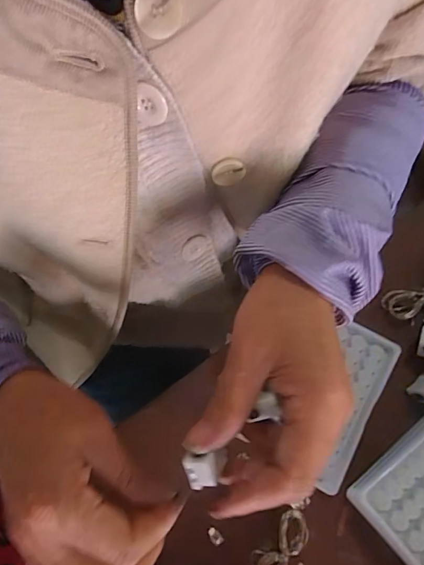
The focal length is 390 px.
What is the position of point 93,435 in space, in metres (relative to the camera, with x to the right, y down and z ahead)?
(-0.068, 0.086, 0.204)

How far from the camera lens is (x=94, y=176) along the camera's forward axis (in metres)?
0.220

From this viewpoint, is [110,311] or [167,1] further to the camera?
[110,311]

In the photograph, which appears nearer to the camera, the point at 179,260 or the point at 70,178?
the point at 70,178

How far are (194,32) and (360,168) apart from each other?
0.137 m

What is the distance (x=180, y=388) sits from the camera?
12.70 inches

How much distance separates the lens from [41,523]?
0.166 m

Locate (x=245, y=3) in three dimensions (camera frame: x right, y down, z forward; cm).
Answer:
(1.4, -13.5, 20.1)

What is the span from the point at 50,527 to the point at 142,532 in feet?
0.160

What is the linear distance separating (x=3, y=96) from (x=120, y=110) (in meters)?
0.060

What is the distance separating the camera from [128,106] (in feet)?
0.691

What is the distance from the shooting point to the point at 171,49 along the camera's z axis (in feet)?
0.670

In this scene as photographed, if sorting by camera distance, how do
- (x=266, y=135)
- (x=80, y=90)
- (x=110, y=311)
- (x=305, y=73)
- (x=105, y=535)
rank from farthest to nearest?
(x=110, y=311)
(x=266, y=135)
(x=305, y=73)
(x=80, y=90)
(x=105, y=535)

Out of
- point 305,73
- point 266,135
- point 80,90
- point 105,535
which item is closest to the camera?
point 105,535

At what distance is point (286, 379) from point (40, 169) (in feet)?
0.563

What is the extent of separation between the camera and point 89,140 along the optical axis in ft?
0.692

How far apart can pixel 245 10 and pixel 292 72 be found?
0.138ft

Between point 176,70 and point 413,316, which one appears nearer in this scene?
point 176,70

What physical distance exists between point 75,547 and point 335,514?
205 millimetres

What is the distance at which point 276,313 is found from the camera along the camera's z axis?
0.713ft

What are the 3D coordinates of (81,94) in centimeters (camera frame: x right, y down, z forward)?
(-7.0, -9.7, 19.8)

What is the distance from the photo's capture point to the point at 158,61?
207 millimetres

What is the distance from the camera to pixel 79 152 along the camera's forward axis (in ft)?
0.691
